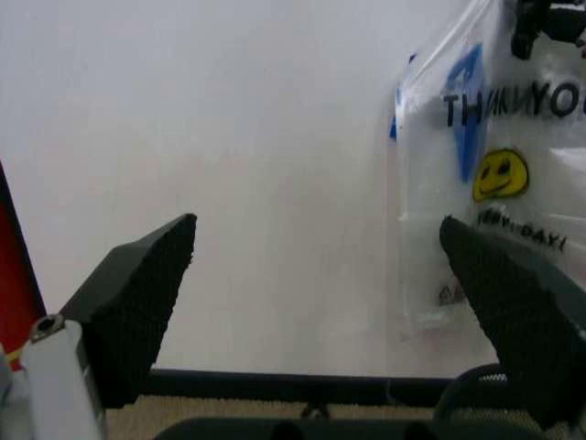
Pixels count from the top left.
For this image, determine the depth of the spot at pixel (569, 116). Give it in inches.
About 14.4 in.
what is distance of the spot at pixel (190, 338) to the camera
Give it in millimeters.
About 575 mm.
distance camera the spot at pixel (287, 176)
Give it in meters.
About 0.476 m.
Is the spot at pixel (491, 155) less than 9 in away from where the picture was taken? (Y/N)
N.
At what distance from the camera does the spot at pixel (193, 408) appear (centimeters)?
About 60.5 cm.
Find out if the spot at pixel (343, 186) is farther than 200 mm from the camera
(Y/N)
Y.
